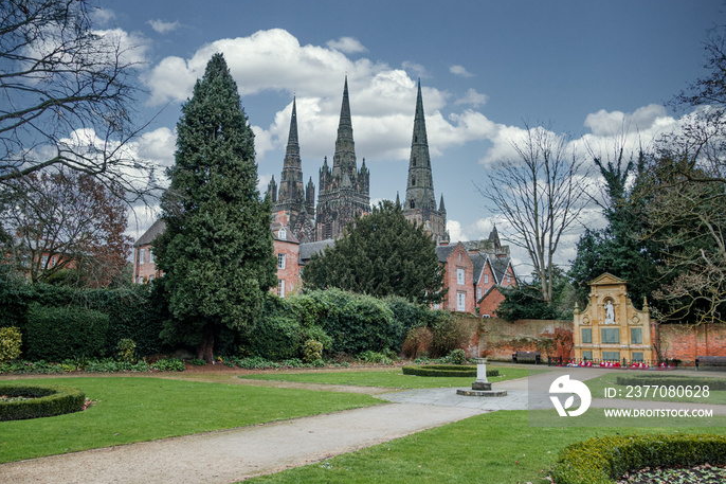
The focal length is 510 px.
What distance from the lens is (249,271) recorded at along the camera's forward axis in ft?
70.1

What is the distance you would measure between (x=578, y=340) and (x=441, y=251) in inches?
967

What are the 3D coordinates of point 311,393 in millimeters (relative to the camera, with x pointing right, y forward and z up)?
(-1391, 13779, -4096)

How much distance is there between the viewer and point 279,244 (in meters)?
49.7

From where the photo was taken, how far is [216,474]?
610cm

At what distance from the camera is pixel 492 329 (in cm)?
3185

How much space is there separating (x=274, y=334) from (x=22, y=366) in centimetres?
968

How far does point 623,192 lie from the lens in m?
30.2

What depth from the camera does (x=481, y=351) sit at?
32.1 m

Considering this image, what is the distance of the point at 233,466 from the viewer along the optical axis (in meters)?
6.47

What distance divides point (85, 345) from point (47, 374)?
7.08ft

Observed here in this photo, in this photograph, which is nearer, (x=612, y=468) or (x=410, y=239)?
(x=612, y=468)

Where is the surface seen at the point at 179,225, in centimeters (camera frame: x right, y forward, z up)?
(-780, 2161, 72)

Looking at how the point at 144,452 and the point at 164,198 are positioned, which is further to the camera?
the point at 164,198

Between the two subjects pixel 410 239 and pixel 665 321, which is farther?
pixel 410 239

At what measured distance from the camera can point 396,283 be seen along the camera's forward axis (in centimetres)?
3717

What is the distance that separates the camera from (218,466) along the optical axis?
6468 mm

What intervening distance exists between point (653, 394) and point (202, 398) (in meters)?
12.5

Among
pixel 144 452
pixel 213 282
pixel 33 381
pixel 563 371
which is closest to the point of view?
pixel 144 452

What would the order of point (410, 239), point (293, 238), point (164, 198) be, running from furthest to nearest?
1. point (293, 238)
2. point (410, 239)
3. point (164, 198)

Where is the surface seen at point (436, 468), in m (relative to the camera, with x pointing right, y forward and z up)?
(0.91, 6.30, -2.80)

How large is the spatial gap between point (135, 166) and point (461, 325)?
83.9 feet

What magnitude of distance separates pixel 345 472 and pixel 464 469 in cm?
145
